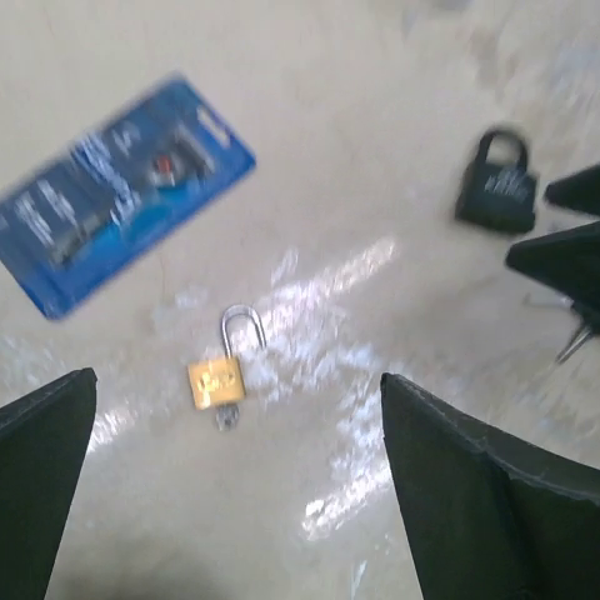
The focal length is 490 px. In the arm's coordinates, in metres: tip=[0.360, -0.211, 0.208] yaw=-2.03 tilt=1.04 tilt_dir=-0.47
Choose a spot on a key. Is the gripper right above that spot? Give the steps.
Key: at (588, 336)
Going straight down, the gripper lands at: (239, 394)
Offset right in the image: about 0.269 m
Offset up in the image: about 0.045 m
Image right, in the arm's axes = (cos(yaw), sin(yaw)) = (cos(-2.03), sin(-2.03)) = (-0.443, -0.896)
Image up, in the arm's axes = (-sin(yaw), cos(yaw)) = (0.896, -0.443)
Move = offset right * image right + offset up * image up = 0.269 * (-0.443, -0.896) + 0.045 * (0.896, -0.443) = (-0.079, -0.261) m
Goal = tip + move = (0.360, -0.211) + (-0.079, -0.261) = (0.281, -0.472) m
Distance to move = sqrt((-0.079)^2 + (-0.261)^2) = 0.273 m
Lined up (within 0.02 m)? 0.273 >= 0.02, so no
